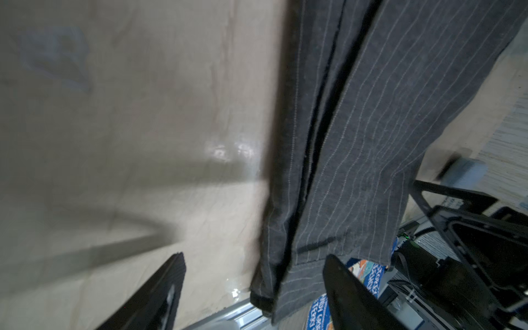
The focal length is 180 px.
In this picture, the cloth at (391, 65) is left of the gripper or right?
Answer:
Right
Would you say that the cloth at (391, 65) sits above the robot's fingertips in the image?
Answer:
Yes
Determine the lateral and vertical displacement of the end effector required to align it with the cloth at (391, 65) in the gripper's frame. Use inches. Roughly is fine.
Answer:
Right: 3 inches / up: 3 inches
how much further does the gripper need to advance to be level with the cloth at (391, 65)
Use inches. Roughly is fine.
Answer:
About 2 inches
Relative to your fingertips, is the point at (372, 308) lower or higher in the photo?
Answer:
Lower
